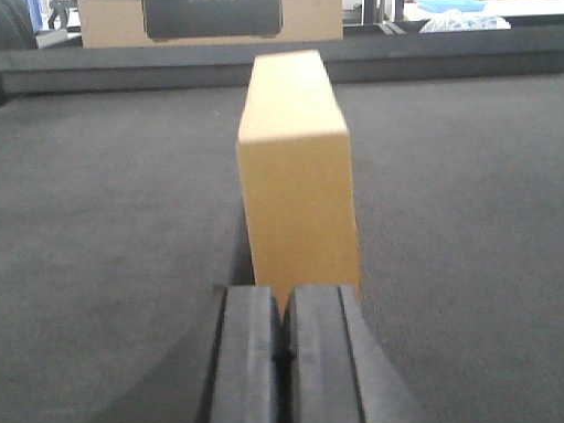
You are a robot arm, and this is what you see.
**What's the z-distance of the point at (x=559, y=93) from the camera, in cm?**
84.6 centimetres, roughly.

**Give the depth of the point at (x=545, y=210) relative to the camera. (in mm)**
Estimated at 495 millimetres.

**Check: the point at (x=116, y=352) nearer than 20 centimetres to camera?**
no

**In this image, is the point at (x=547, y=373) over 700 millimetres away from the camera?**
no

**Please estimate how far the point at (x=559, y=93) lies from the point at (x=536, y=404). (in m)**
Just about 0.686 metres.

